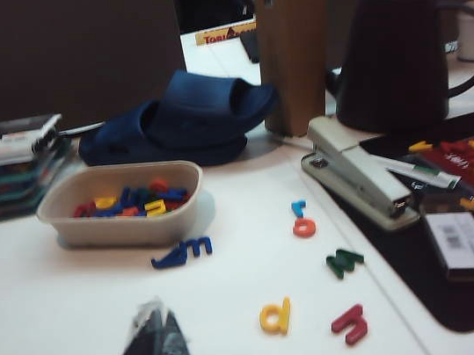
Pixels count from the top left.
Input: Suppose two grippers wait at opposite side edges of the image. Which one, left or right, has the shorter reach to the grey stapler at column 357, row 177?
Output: Right
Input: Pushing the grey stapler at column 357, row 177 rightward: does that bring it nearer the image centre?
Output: No
